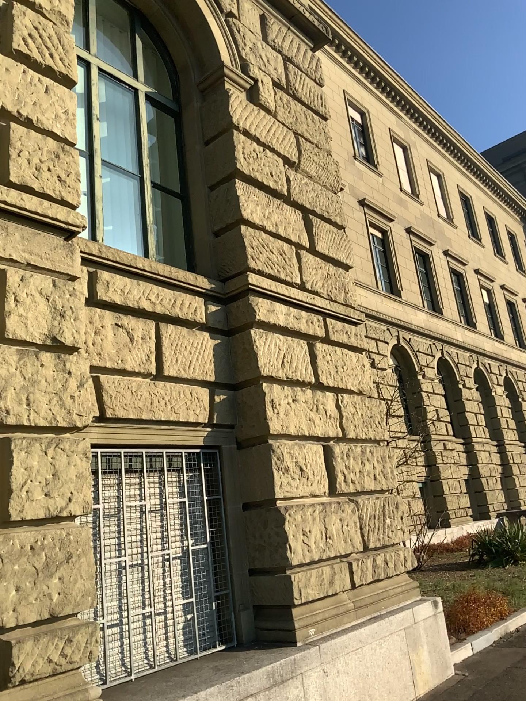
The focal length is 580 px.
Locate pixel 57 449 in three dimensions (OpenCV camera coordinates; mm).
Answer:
(-1162, 604, 3316)

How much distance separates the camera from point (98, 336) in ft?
13.6

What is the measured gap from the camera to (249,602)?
15.1 feet

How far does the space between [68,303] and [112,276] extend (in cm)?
79

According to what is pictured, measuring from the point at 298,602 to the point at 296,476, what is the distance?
989 millimetres

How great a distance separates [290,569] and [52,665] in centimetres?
209

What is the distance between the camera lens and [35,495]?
3.14 m

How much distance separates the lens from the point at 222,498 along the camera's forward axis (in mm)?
4879

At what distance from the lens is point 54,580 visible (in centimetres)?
309

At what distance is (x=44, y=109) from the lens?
3.95 meters

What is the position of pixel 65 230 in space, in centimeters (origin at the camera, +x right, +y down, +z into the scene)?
(-129, -75, 385)

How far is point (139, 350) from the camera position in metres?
4.50

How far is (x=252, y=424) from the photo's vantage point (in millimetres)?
4965

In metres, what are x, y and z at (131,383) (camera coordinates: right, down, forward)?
(-0.97, 0.30, 4.33)

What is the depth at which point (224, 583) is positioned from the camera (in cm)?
470

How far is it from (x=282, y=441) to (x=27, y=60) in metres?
3.44
